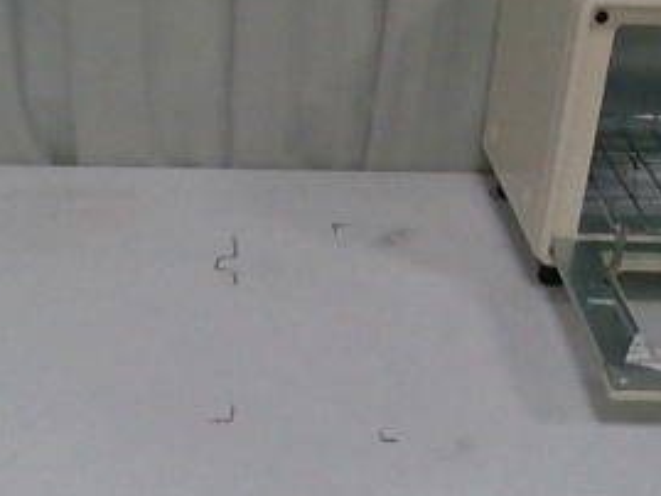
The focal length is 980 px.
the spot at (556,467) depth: 495mm
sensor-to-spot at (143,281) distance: 668mm
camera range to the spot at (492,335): 606mm
